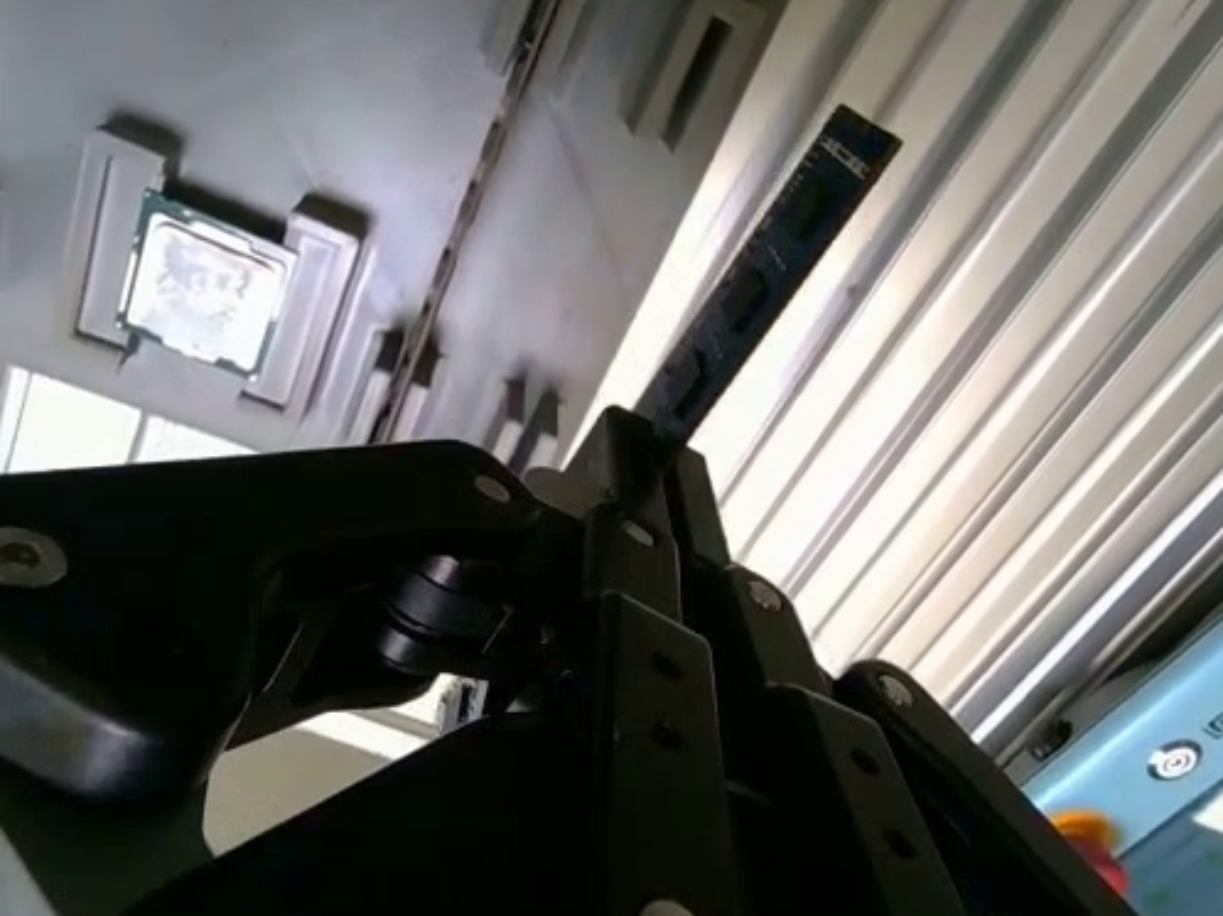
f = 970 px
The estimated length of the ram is 5.2 cm.
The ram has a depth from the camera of 13.6 cm.
